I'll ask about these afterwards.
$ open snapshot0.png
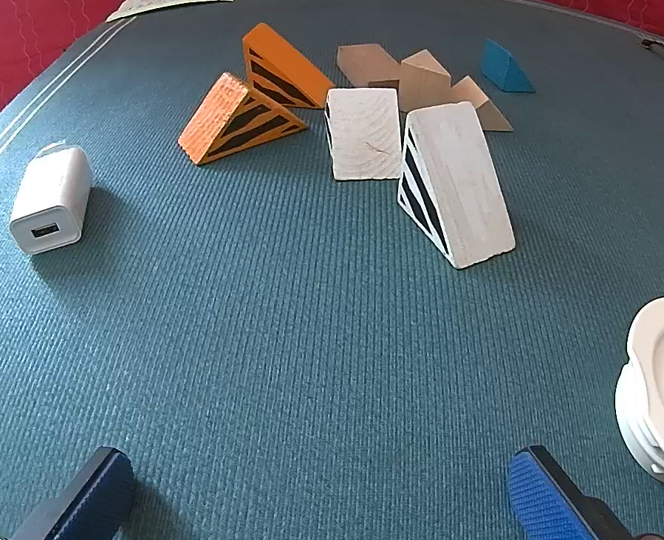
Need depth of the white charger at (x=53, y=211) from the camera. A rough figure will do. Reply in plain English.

About 153 mm.

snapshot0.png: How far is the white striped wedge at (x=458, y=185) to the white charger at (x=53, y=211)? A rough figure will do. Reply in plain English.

Somewhere around 152 mm.

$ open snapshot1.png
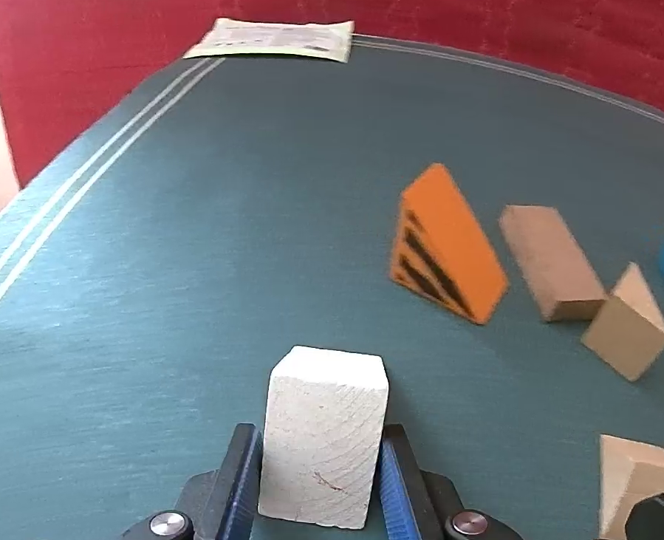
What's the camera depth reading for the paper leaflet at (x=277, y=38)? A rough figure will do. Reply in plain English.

390 mm.

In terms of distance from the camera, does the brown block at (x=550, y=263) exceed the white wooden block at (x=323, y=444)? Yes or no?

Yes.

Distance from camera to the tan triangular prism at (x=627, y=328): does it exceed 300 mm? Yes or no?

No.

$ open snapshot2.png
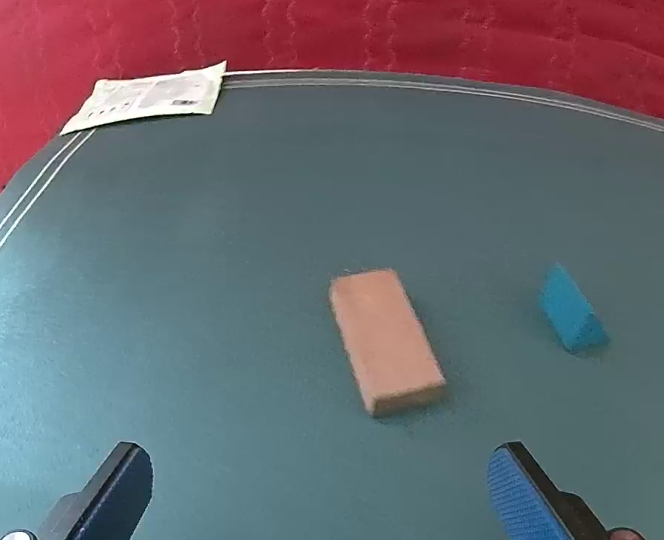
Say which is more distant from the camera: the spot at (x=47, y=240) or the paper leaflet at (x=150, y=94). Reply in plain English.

The paper leaflet at (x=150, y=94), I'd say.

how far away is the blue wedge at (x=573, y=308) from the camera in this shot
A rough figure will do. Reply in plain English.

Its depth is about 172 mm.

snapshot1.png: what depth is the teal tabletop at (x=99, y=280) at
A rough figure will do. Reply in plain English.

Its depth is about 171 mm.

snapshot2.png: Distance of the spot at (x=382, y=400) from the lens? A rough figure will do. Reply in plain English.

Approximately 151 mm.

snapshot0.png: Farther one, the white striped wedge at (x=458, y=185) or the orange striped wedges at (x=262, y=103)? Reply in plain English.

The orange striped wedges are further away.

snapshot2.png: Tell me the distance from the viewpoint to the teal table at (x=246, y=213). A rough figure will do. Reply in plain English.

Somewhere near 249 mm.

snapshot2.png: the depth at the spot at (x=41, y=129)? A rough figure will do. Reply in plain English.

481 mm.

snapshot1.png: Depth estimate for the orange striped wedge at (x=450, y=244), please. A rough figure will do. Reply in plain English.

Estimated at 160 mm.

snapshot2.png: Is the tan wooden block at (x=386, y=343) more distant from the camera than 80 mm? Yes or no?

Yes.

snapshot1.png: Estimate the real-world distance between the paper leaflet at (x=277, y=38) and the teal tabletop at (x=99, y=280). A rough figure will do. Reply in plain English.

Approximately 316 mm.

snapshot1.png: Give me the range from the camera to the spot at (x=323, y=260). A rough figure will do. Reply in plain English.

185 mm or so.

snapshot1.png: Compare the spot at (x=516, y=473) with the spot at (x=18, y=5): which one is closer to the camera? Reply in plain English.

The closer one is the spot at (x=516, y=473).

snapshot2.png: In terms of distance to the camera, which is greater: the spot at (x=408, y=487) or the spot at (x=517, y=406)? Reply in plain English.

The spot at (x=517, y=406), I'd say.

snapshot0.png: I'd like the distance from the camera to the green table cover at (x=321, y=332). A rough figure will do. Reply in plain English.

137 mm, roughly.

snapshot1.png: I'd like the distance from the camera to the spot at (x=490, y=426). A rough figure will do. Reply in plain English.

It's about 134 mm away.

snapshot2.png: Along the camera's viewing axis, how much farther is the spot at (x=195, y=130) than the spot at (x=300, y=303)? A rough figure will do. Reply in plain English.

It's 132 mm deeper.

